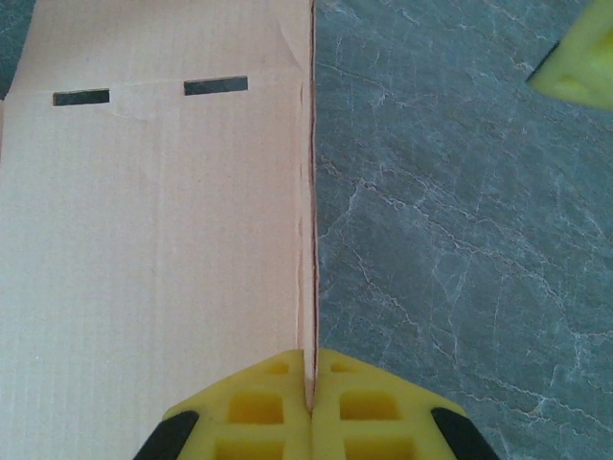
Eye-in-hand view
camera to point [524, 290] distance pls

0.20 m.

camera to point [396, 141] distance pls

0.20 m.

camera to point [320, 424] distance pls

0.06 m.

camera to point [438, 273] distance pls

0.19 m.

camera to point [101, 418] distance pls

0.12 m.

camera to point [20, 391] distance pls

0.12 m.

